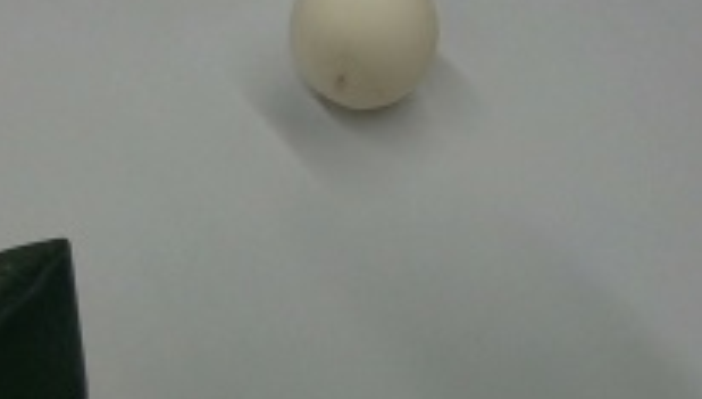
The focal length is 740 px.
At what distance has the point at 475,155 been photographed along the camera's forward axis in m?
0.204

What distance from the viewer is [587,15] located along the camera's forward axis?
243mm

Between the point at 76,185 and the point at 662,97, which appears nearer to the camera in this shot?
the point at 76,185

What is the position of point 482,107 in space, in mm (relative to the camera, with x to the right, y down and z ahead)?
(38, -27, 215)

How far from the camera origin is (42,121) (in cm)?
19.8

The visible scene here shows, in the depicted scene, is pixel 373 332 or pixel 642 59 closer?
pixel 373 332

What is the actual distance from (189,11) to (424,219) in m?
0.098

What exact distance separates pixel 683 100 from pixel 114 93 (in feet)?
0.550

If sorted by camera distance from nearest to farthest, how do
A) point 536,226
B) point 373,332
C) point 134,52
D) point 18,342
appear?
point 18,342 < point 373,332 < point 536,226 < point 134,52

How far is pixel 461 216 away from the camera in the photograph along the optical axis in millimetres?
192

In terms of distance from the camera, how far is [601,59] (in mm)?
231

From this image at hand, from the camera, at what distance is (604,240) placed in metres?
0.192

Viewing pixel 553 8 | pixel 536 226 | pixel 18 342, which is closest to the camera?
pixel 18 342

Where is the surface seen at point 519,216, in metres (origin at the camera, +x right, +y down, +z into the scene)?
(0.045, 0.005, 0.194)

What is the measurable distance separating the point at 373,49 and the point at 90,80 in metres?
0.081

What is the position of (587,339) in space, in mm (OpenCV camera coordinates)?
(57, 34, 175)

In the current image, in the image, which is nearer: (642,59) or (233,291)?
(233,291)

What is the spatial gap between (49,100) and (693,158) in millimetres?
181

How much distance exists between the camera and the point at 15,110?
0.199 meters

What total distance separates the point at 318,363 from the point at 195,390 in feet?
0.090

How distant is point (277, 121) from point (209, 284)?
5.3 centimetres

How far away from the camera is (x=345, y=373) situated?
16.5 cm

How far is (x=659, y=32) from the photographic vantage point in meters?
0.241
